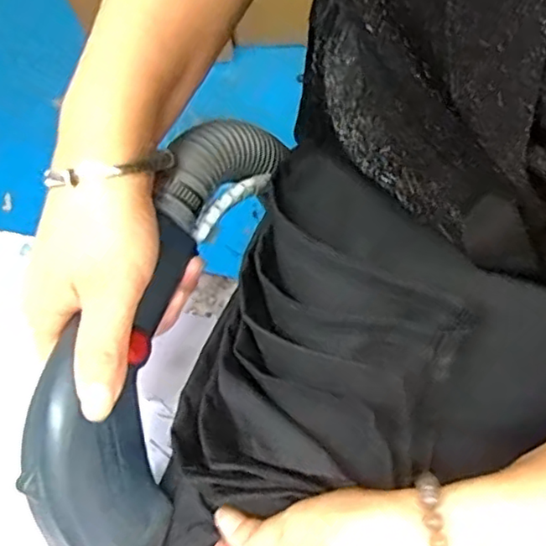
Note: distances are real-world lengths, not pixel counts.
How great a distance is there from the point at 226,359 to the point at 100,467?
0.077m

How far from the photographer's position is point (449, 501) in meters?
0.252

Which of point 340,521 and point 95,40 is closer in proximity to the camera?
point 340,521

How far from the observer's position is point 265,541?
29.0cm

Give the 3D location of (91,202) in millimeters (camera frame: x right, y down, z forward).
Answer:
(-81, -32, 285)

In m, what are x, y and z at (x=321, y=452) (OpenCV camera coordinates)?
(0.023, 0.085, 0.292)

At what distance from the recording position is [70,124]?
0.298 metres

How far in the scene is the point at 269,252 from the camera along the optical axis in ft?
1.079

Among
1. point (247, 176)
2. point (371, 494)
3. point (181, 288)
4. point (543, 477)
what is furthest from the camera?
point (247, 176)

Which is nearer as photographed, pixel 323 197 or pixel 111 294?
pixel 111 294

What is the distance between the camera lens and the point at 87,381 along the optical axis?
28.1 centimetres

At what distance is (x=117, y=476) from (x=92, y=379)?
0.055m

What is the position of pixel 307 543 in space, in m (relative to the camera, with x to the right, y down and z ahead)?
(0.015, 0.116, 0.265)

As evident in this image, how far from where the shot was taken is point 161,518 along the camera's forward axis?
0.314 metres

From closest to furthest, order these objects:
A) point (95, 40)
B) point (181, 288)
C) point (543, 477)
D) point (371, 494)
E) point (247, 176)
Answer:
point (543, 477) < point (371, 494) < point (95, 40) < point (181, 288) < point (247, 176)

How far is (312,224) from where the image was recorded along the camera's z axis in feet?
1.120

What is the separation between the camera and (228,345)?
316 millimetres

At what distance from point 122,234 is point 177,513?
14.7 centimetres

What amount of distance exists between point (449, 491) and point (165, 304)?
16.8cm

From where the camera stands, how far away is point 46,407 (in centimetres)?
29.1

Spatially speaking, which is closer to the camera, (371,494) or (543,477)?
(543,477)

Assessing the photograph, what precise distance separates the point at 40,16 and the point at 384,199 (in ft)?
5.930

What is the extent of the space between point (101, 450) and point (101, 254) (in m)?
0.093
